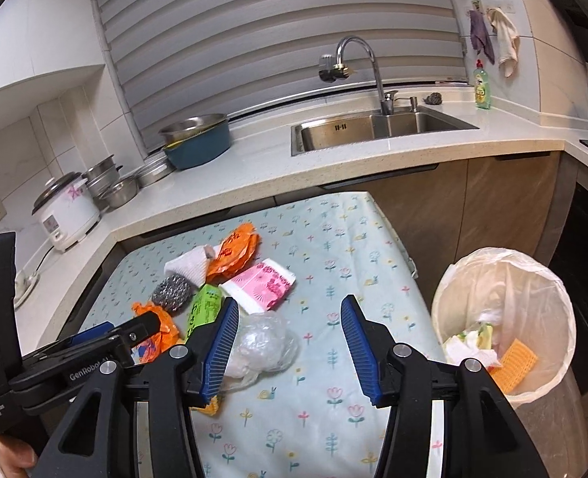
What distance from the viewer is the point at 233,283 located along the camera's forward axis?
32.8 centimetres

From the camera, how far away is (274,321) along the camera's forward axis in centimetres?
25.0

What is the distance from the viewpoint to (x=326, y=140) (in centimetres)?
93.3

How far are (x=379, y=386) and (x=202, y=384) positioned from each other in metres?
0.056

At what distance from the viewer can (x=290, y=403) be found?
0.712ft

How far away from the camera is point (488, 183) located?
0.533 m

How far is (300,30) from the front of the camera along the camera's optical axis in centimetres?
76.3

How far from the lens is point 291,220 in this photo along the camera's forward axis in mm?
497

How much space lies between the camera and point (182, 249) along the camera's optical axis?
535mm

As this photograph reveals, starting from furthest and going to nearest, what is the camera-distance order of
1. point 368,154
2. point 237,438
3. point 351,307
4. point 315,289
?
point 368,154 → point 315,289 → point 237,438 → point 351,307

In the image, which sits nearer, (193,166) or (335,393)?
(335,393)

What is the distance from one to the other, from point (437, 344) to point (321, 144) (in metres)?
0.870

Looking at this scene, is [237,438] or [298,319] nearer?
[237,438]

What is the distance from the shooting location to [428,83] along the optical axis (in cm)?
88.6

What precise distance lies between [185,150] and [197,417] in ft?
2.624

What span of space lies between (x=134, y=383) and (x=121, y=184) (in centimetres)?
99.1

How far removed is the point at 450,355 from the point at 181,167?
3.164ft

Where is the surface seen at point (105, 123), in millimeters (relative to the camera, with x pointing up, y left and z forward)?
(588, 946, 897)

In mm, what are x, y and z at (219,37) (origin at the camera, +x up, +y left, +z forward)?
(843, 306, 762)

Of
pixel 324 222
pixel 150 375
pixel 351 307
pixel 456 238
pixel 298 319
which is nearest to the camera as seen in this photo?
pixel 150 375

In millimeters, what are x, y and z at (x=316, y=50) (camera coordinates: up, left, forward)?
(783, -98, 822)

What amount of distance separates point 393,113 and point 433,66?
0.404m

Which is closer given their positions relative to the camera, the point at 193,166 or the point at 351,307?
the point at 351,307
